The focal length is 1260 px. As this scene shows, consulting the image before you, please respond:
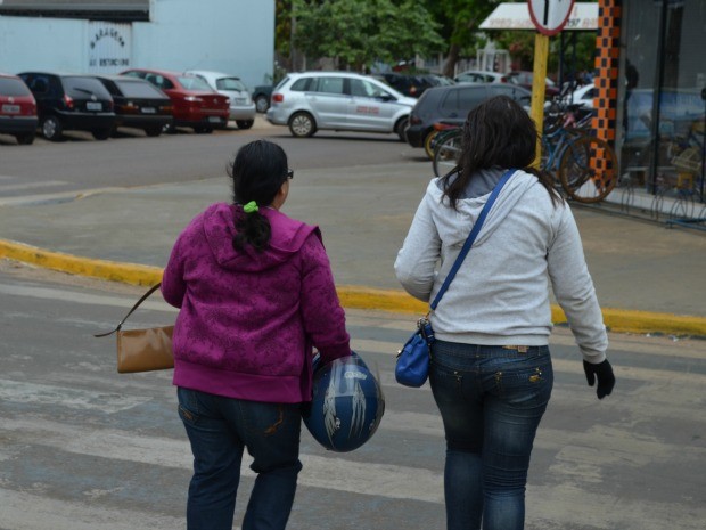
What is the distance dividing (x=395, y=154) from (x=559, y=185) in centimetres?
1140

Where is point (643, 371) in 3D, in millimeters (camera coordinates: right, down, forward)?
(1807, 658, 7805)

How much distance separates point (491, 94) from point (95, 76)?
1028 cm

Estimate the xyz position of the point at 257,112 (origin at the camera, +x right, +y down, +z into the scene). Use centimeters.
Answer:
(-345, -554, 4566)

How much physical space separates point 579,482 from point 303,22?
44.8 metres

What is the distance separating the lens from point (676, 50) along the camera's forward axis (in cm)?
1477

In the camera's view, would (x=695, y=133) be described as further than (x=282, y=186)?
Yes

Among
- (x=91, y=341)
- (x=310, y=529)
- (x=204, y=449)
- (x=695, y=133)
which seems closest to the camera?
(x=204, y=449)

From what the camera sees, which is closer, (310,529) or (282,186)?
(282,186)

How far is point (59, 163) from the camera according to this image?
901 inches

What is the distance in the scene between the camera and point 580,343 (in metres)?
4.05

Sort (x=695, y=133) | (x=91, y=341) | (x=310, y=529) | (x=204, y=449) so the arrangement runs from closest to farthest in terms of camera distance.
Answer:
(x=204, y=449), (x=310, y=529), (x=91, y=341), (x=695, y=133)

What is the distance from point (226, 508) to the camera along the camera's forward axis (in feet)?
12.7

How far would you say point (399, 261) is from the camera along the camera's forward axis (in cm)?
397

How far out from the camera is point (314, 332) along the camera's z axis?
3.78 m

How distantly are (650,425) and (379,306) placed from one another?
12.0 feet

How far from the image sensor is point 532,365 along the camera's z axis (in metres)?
3.83

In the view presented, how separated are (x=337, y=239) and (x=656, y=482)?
7.45 metres

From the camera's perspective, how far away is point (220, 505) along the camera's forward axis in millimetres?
3842

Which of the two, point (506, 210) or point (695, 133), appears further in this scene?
point (695, 133)

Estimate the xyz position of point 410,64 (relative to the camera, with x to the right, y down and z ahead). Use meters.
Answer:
(2.64, -9.18, 57.59)

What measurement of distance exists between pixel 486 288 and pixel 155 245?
346 inches

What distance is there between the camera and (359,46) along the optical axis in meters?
49.6
